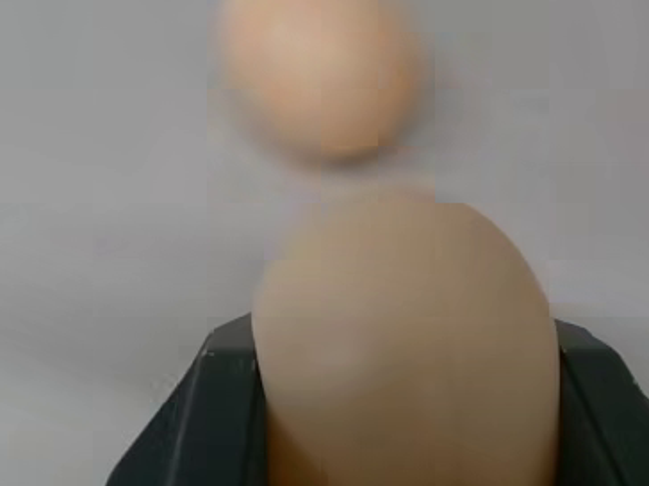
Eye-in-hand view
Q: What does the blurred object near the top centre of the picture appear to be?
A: A light orange-tan egg
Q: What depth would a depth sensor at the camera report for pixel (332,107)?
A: 5.6 inches
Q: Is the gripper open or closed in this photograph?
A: The gripper appears to be closed around a rounded tan object, which keeps its jaws apart.
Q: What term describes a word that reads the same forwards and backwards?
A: Such a word is called a palindrome.
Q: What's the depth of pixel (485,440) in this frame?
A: 2.6 inches
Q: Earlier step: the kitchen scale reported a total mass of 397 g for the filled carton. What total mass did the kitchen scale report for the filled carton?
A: 397 g
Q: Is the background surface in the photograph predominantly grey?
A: Yes, the background surface is predominantly grey.
